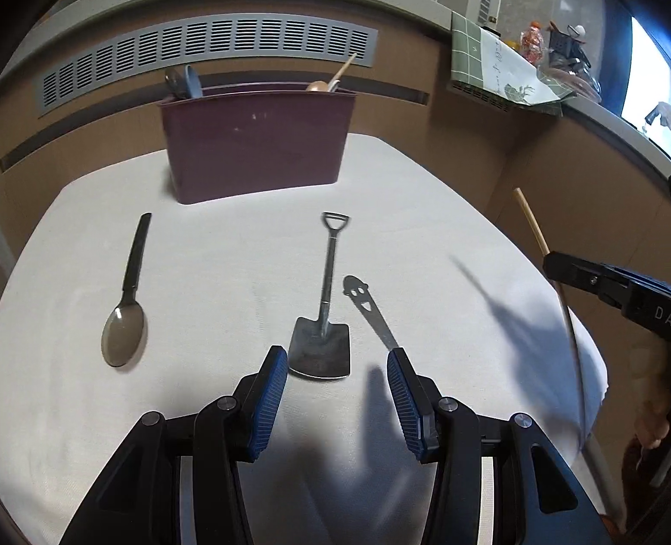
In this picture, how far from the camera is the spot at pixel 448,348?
It's roughly 15.6 centimetres from the lens.
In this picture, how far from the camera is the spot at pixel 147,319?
It's roughly 13.6 centimetres from the lens.
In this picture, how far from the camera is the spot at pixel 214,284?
It's roughly 16.5 centimetres from the lens.
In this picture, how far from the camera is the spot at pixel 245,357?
It's roughly 13.3 centimetres from the lens.
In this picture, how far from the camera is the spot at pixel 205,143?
It's roughly 19.4 centimetres from the lens.
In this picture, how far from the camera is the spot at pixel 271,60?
It's roughly 30.7 centimetres from the lens.
